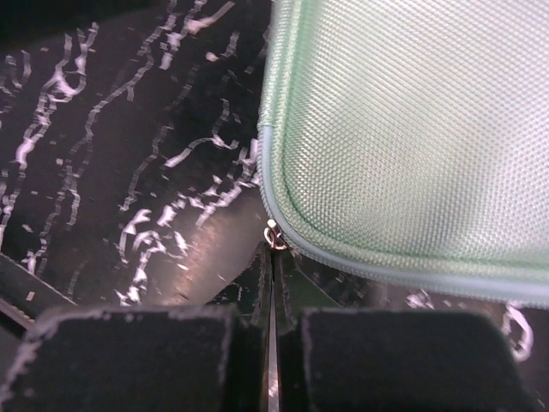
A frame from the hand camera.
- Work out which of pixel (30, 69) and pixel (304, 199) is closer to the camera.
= pixel (304, 199)
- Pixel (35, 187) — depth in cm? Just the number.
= 24.3
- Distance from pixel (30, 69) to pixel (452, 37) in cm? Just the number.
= 28.2
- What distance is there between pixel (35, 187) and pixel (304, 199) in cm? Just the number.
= 22.2
